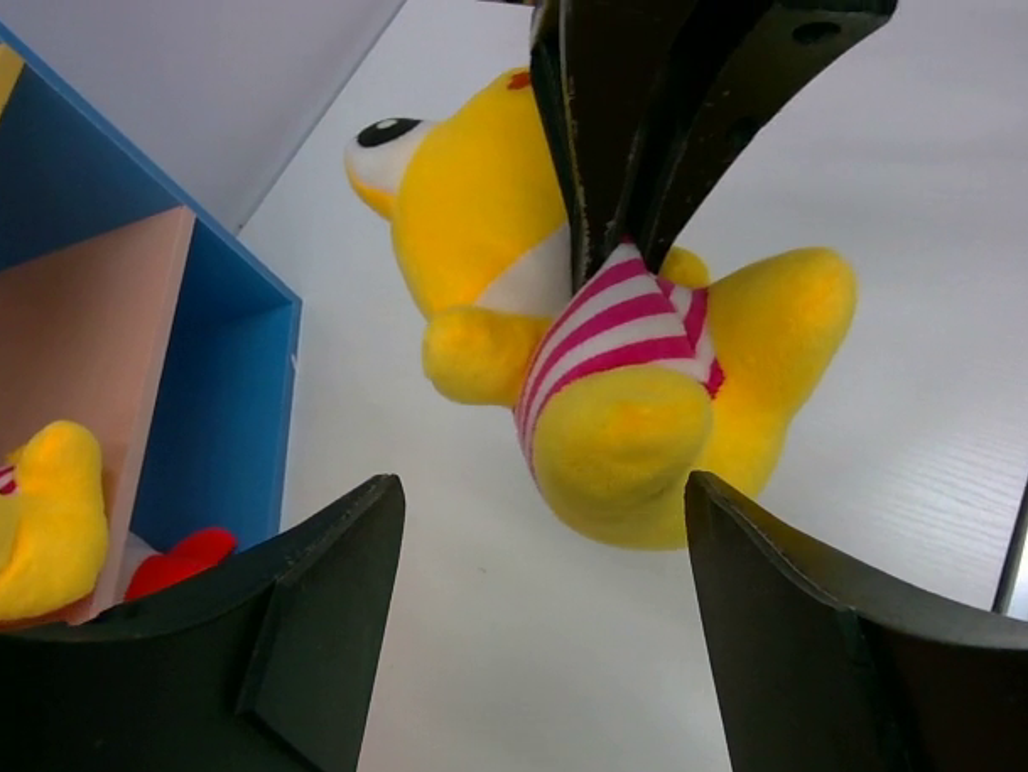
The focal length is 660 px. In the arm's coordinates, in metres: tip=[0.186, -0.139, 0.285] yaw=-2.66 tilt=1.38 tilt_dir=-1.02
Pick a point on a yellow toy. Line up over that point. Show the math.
Yellow toy: at (466, 193)
Where the gripper would land: (543, 493)
Error right in the image ≈ -0.025 m
Error up in the image ≈ 0.101 m
Image right, in the arm's axes = (cos(yaw), sin(yaw)) = (cos(-2.66), sin(-2.66)) = (-0.886, -0.463)
Image up, in the arm's axes = (-sin(yaw), cos(yaw)) = (0.463, -0.886)
Move = error right × image right + error up × image up = -0.025 × (-0.886, -0.463) + 0.101 × (0.463, -0.886) = (0.069, -0.078) m
New position = tip + move = (0.186, -0.139) + (0.069, -0.078) = (0.255, -0.217) m
Length of the move = √(0.069² + (-0.078)²) = 0.104 m
Already lined up (within 0.02 m)? 0.104 ≥ 0.02, so no
